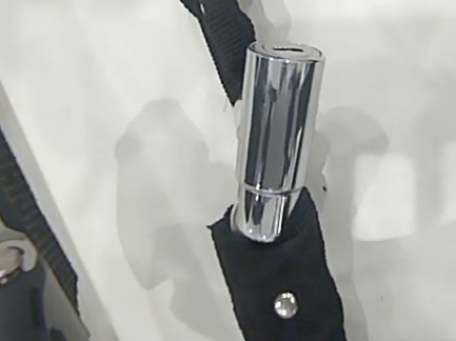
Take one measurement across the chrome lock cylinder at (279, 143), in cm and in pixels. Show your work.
Physical size ~ 1.7 cm
Edges: (238, 138), (309, 148)
Size in the image = sqrt((309 - 238)**2 + (148 - 138)**2) = 72 px
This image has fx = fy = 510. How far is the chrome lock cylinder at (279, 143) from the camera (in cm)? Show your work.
Depth = focal length * physical size / size in the image = 510 * 1.7 / 72 = 12.0 cm
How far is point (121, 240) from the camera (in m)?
0.17
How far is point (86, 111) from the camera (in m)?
0.17
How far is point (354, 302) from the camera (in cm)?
14.9
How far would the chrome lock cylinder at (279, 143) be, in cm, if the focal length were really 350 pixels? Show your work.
Depth = focal length * physical size / size in the image = 350 * 1.7 / 72 = 8.3 cm
